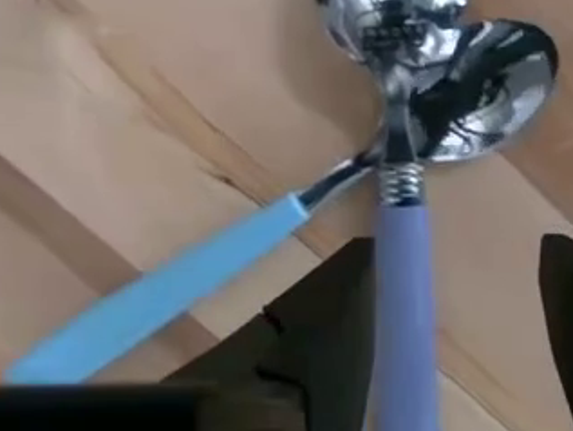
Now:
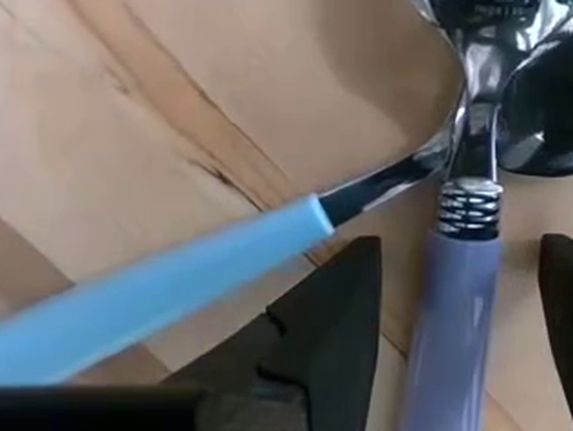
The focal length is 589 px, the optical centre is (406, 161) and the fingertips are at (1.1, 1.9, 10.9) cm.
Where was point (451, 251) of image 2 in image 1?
[393, 216]
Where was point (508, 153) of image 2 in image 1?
[423, 142]
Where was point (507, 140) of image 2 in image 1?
[419, 133]
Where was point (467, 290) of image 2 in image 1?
[410, 247]
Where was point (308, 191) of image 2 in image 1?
[287, 184]
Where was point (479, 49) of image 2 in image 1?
[392, 71]
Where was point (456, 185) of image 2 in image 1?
[389, 168]
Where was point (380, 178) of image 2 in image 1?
[338, 173]
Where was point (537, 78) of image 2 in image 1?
[435, 87]
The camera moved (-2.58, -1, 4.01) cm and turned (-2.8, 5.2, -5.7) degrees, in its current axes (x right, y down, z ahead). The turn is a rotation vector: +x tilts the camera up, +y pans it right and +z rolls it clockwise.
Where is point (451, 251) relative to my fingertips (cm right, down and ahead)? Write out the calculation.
Same point in image 1: (393, 216)
Lens distortion: small
With the camera's turn undone = (393, 216) rotated by (2.8, -5.2, 5.7) degrees = (335, 183)
Disparity in x = 335 - 451 = -116 px
Pixels from centre = 335 - 406 = -71 px
Depth = (focal length · move right - pixels from centre · move ahead) / disparity = (589 · (-2.58) - (-71) · 4.01) / (-116) = (-1519.62 - (-284.71)) / (-116) = -1234.91 / (-116) = 10.6 cm
Right of the camera = (x - centre x) · depth / focal length = (451 - 406) · 10.6 / 589 = 0.8 cm
Down from the camera = (y - centre y) · depth / focal length = (251 - 161) · 10.6 / 589 = 1.6 cm
From the fingertips = (right, down, depth) - fingertips = (0.8, 1.6, 10.6) - (1.1, 1.9, 10.9) = (-0.3, -0.3, -0.3) cm
Between the fingers? yes
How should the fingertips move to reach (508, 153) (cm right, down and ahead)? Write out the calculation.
Same point in image 1: (423, 142)
Lens distortion: small
With the camera's turn undone = (423, 142) rotated by (2.8, -5.2, 5.7) degrees = (373, 112)
Disparity in x = 373 - 508 = -135 px
Pixels from centre = 373 - 406 = -33 px
Depth = (focal length · move right - pixels from centre · move ahead) / disparity = (589 · (-2.58) - (-33) · 4.01) / (-135) = (-1519.62 - (-132.33)) / (-135) = -1387.29 / (-135) = 10.3 cm
Right of the camera = (x - centre x) · depth / focal length = (508 - 406) · 10.3 / 589 = 1.8 cm
Down from the camera = (y - centre y) · depth / focal length = (153 - 161) · 10.3 / 589 = -0.1 cm
From the fingertips = (right, down, depth) - fingertips = (1.8, -0.1, 10.3) - (1.1, 1.9, 10.9) = (0.7, -2.0, -0.6) cm
Between the fingers? no
